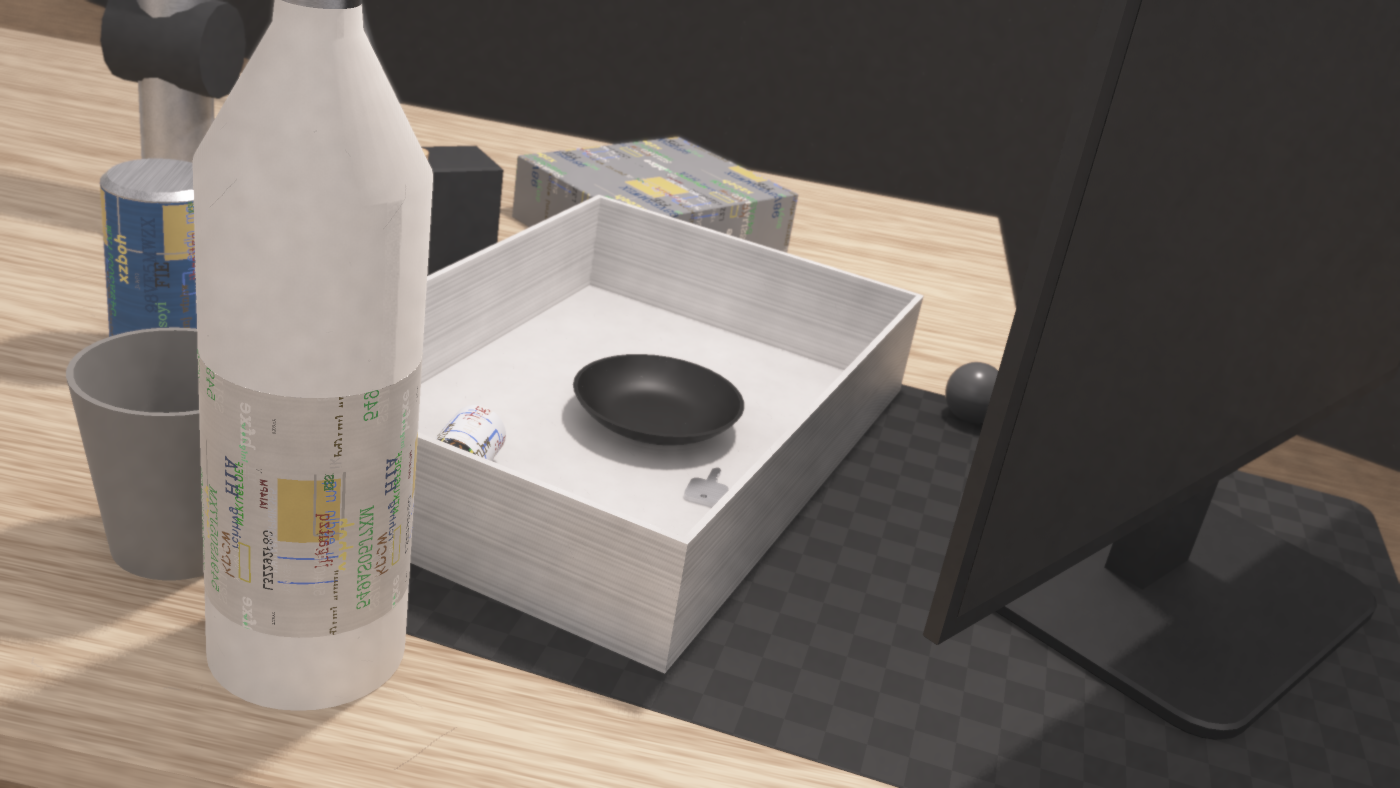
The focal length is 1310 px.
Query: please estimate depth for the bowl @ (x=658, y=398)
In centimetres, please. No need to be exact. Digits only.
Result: 86
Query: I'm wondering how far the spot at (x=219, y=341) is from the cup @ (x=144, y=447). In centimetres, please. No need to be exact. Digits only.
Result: 12
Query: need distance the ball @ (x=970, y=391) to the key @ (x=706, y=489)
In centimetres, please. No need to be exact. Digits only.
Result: 22
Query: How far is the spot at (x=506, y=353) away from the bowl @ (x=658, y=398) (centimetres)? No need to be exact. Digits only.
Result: 11
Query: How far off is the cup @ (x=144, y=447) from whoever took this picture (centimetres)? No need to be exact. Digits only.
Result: 59
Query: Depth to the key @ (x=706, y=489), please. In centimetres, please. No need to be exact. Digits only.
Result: 77
